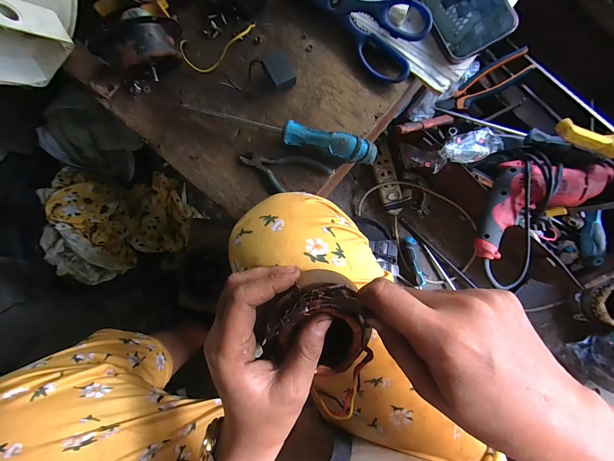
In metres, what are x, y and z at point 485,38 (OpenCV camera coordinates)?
(0.200, -0.214, 0.307)

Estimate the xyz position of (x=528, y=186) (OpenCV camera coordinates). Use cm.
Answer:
(36.6, -7.3, 45.4)

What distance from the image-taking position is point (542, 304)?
61.6cm

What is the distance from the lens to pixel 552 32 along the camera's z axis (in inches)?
19.23

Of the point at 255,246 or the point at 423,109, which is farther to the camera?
the point at 423,109

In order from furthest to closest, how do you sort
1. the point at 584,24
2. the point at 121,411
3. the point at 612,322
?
the point at 612,322 > the point at 584,24 > the point at 121,411

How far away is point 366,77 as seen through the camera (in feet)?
1.123

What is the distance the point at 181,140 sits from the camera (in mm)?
370

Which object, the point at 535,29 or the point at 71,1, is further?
the point at 535,29

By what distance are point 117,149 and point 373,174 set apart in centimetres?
60.2

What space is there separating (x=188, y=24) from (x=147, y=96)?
0.368ft

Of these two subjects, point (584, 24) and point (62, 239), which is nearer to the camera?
point (584, 24)

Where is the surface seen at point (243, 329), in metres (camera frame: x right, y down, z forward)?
(-0.040, 0.063, 0.175)

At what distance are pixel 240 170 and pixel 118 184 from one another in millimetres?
468

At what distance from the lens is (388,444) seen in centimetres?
28.2

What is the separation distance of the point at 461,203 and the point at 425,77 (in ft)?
1.123

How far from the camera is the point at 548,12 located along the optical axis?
481 millimetres

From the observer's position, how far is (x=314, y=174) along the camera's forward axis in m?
0.348

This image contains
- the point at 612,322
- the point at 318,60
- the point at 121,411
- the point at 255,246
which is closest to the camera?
the point at 255,246

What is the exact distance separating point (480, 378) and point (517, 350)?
29 millimetres

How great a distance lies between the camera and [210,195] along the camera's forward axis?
359 mm

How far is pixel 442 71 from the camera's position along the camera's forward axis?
0.326 m

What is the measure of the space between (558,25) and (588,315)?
1.811ft
